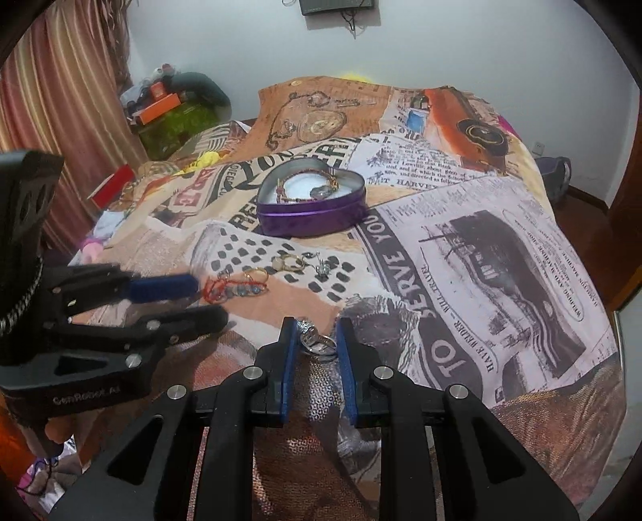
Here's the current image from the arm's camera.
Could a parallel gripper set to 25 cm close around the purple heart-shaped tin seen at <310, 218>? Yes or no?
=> Yes.
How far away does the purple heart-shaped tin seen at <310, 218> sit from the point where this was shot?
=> Roughly 20.4 cm.
